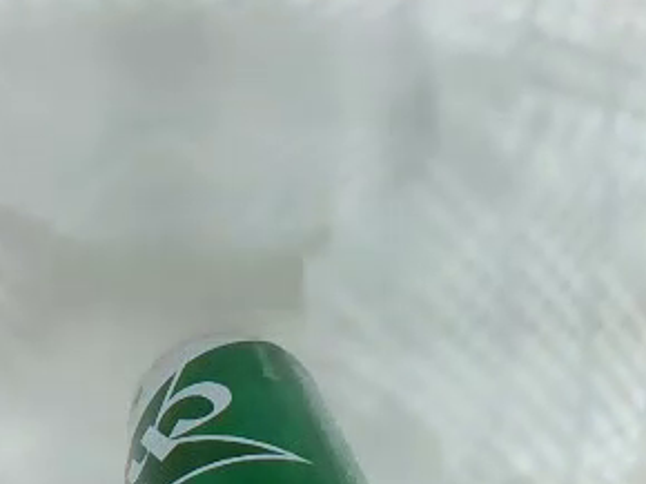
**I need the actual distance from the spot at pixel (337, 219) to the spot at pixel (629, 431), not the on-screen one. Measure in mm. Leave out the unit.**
131

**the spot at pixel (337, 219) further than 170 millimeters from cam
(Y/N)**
Y.

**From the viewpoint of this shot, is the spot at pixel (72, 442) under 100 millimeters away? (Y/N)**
N.

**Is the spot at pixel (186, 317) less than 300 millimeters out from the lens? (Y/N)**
Y.

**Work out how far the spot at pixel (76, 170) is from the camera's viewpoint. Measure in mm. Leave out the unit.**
205

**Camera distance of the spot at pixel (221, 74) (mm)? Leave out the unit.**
210

